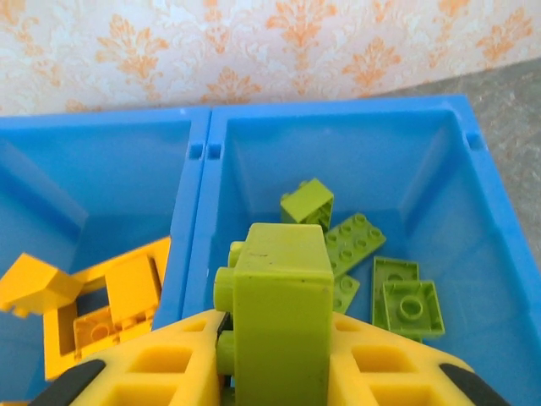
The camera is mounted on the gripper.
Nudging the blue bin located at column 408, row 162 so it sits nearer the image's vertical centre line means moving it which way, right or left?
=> left
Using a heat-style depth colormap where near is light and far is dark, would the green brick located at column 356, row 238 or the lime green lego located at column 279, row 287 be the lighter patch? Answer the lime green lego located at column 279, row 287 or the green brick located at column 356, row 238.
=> the lime green lego
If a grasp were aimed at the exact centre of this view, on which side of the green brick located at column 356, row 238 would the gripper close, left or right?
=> left
